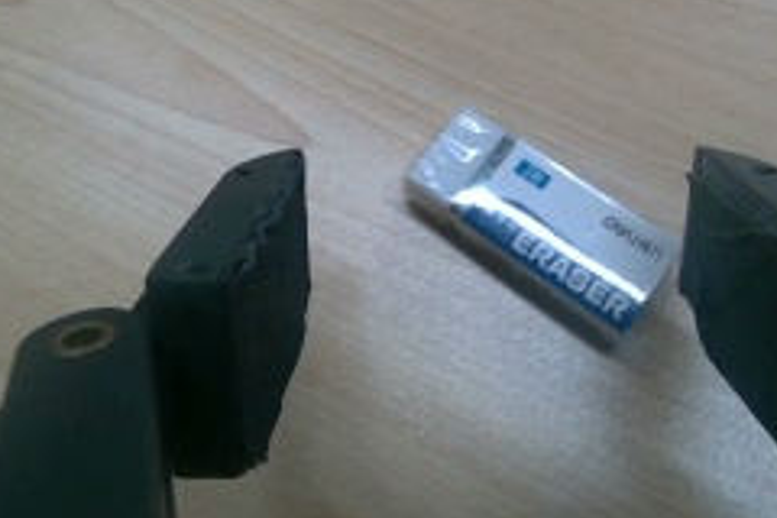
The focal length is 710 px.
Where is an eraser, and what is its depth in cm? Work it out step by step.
Position in the image: (568, 237)
Edge pixels: (428, 146), (653, 293)
Apparent size = sqrt((653 - 428)^2 + (293 - 146)^2) = 269 px
Physical size ≈ 4.3 cm
Depth = focal length * physical size / apparent size = 710 * 4.3 / 269 = 11.3 cm
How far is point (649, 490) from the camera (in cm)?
10.6
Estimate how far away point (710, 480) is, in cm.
10.6
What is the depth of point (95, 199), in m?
0.13
